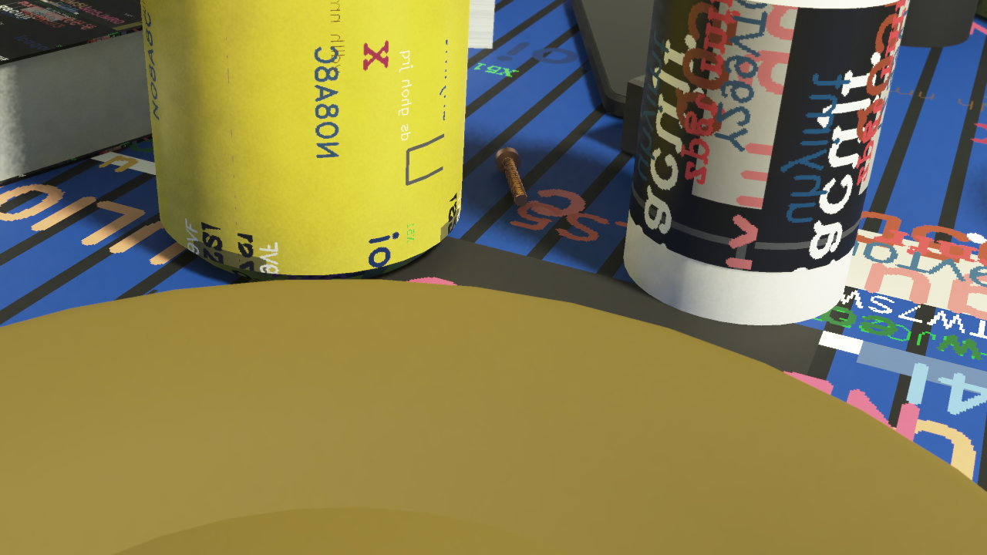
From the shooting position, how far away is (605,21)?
48.4 centimetres

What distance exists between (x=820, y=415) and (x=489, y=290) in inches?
2.90

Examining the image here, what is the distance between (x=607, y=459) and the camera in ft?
0.755

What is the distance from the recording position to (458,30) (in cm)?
29.3

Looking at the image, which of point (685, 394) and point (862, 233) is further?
point (862, 233)

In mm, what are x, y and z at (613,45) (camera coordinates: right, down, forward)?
(45, -88, 457)

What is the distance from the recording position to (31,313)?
11.22 inches

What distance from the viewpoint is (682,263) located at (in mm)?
297

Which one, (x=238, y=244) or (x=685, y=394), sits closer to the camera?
(x=685, y=394)

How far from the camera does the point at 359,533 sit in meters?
0.219

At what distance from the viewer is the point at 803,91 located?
0.881 ft

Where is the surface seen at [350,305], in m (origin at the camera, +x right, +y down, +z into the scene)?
(-0.030, 0.006, 0.254)

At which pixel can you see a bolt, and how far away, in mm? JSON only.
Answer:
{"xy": [510, 168], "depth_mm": 359}

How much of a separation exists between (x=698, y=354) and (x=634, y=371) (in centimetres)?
1.3

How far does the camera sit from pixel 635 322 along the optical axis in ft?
0.821

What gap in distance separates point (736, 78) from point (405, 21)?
0.248 feet

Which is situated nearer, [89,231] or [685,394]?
[685,394]

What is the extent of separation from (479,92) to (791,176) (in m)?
0.173
